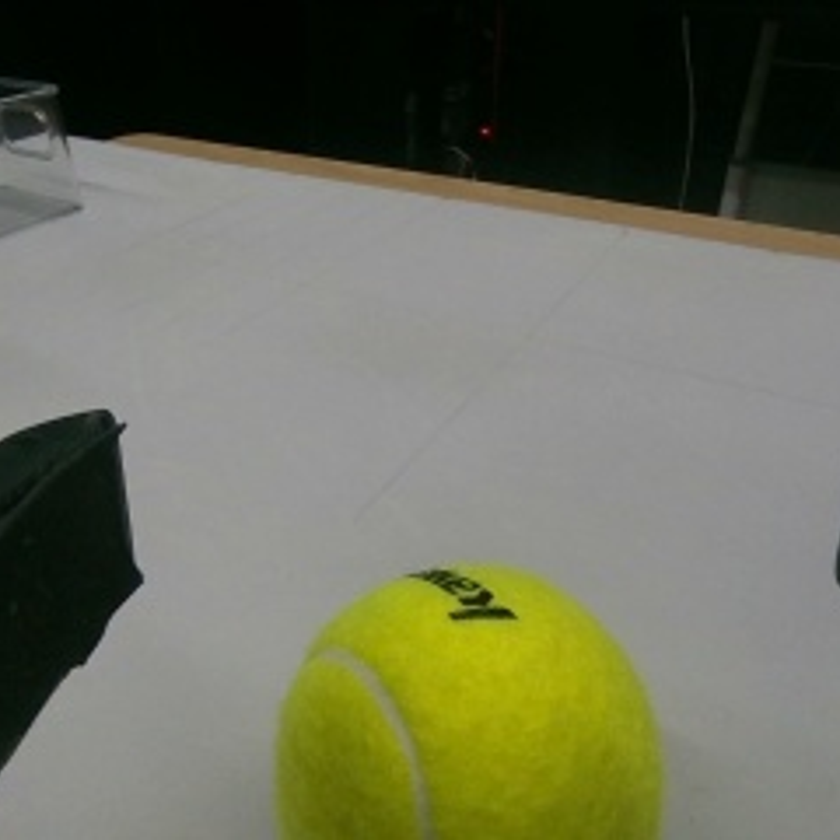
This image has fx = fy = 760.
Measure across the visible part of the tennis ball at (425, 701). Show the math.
Actual size ≈ 5.6 cm
Endpoints: (285, 701), (645, 701)
Size in pixels = 645 - 285 = 360 px
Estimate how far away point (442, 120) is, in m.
1.93
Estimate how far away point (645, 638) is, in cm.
19.3
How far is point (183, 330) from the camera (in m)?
0.34
